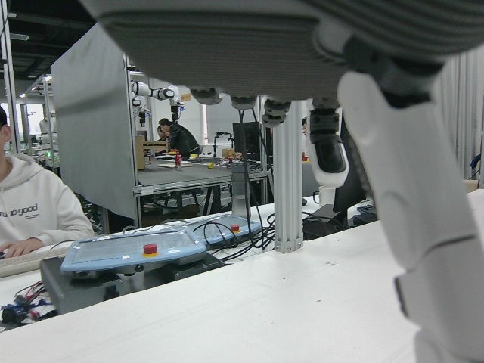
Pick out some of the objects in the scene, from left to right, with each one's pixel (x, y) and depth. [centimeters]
white keyboard: [23, 263], 92.3 cm
gray metal box: [67, 295], 65.2 cm
aluminum profile post: [287, 147], 74.4 cm

